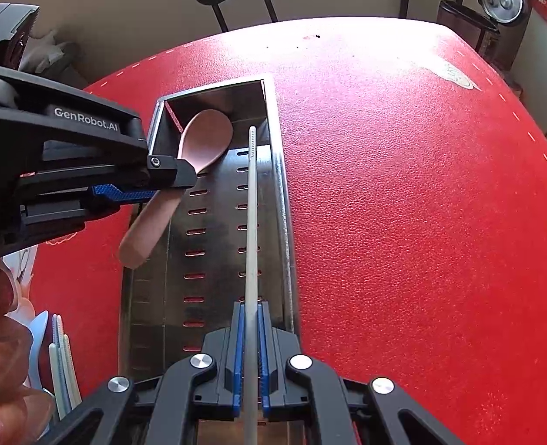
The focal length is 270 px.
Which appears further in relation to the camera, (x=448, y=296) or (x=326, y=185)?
(x=326, y=185)

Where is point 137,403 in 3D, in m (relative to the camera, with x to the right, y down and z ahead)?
(-0.039, 0.054, 0.059)

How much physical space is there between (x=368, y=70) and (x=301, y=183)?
170 mm

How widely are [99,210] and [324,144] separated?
0.553ft

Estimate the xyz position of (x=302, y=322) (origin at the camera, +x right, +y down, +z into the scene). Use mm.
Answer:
(18, 60, 153)

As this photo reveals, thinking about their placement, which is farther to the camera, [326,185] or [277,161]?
[326,185]

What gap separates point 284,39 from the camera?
0.937ft

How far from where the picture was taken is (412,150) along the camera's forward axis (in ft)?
0.647

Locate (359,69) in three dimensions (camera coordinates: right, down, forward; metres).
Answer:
(0.096, -0.165, 0.246)

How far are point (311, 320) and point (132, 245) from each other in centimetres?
11.2

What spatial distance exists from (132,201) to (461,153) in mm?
262

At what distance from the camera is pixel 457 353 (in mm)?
131

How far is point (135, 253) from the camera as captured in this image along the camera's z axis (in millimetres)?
130

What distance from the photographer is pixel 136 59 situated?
0.867 meters

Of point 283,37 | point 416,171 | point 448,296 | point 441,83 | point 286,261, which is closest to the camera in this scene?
point 286,261

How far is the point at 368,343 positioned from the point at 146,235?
0.144m

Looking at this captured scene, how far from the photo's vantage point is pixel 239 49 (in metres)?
0.285

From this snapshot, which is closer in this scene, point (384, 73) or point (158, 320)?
point (158, 320)

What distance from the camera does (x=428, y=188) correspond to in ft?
0.597

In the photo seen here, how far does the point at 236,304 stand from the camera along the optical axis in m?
0.115

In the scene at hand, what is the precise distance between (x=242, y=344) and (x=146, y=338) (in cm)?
8.2

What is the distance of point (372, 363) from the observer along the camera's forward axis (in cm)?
13.8

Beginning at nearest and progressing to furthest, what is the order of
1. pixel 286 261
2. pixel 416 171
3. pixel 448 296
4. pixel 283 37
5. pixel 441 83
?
pixel 286 261, pixel 448 296, pixel 416 171, pixel 441 83, pixel 283 37
